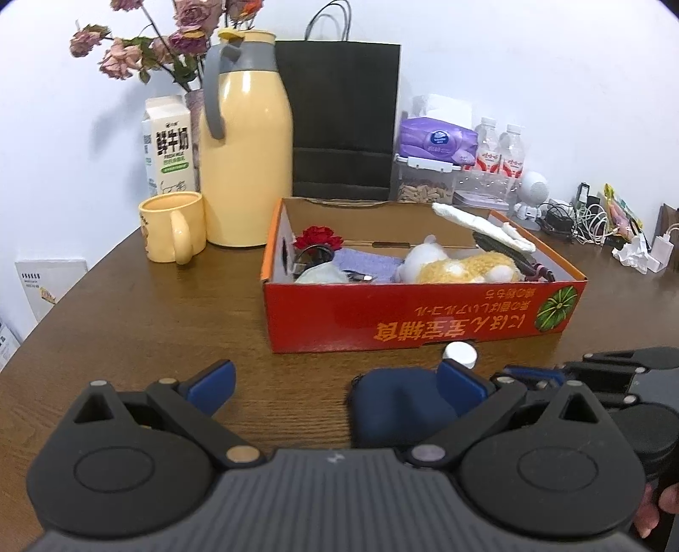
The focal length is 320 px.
**Pick the farther one: the yellow mug at x=172, y=228 or the black paper bag at x=344, y=118.**
The black paper bag

**Pick the farther one: point x=507, y=151 or the red box at x=402, y=318.**
Point x=507, y=151

**Pick the farther one: the blue pouch at x=402, y=402 or the yellow thermos at x=245, y=161.**
The yellow thermos

**Pick the farther one: the milk carton at x=168, y=144 or point x=92, y=341.**
The milk carton at x=168, y=144

